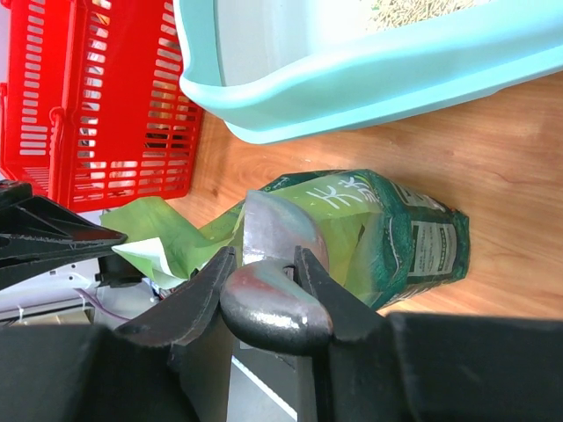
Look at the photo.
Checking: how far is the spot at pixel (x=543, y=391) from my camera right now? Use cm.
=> About 3.1 centimeters.
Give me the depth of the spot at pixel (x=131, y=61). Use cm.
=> About 50.5 centimeters.
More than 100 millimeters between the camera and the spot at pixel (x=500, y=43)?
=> Yes.
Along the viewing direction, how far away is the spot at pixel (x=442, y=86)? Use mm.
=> About 290 millimeters.
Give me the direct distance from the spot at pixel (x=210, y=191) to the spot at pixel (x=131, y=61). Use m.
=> About 0.234 meters.
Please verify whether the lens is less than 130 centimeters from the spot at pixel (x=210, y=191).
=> Yes.
